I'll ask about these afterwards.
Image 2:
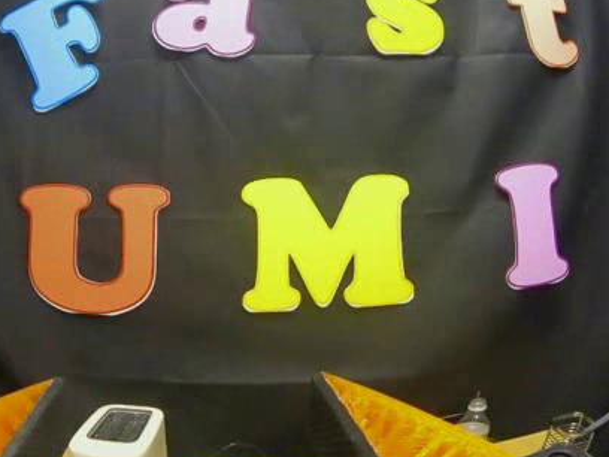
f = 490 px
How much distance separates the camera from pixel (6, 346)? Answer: Roughly 31.9 in.
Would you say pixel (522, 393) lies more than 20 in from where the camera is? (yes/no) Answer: Yes.
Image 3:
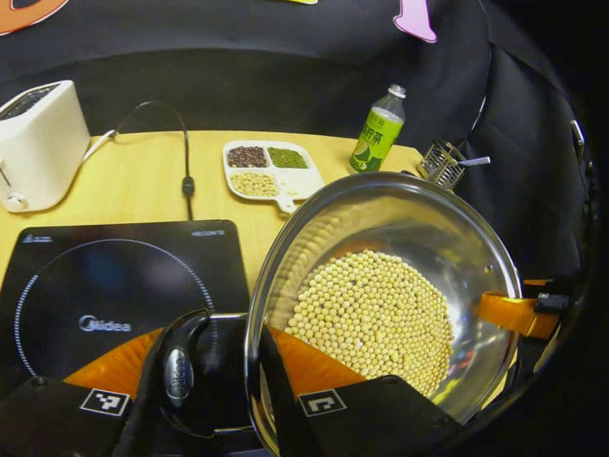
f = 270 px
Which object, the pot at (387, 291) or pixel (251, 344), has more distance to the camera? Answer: The pot at (387, 291).
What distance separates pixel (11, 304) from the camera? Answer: Roughly 4.5 in.
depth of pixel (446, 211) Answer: Roughly 8.9 in.
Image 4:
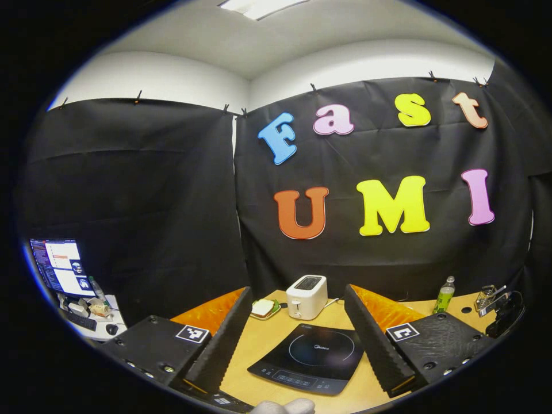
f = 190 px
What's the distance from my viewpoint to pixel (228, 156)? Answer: Roughly 44.7 in.
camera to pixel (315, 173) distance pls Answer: Roughly 35.5 in.
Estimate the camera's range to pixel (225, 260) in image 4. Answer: Roughly 39.8 in.
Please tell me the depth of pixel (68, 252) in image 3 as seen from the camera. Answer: Roughly 7.0 in.
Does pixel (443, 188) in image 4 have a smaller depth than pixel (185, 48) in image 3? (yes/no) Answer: No.
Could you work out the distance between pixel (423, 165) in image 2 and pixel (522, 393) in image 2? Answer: Roughly 25.0 in.
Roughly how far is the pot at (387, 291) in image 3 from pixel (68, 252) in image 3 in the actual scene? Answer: Roughly 12.2 in.
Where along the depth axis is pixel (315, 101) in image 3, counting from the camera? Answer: Roughly 22.5 in.
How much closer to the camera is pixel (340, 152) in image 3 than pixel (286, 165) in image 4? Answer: 18.6 in.
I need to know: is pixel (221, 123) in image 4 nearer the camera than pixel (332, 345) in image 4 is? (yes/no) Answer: No.
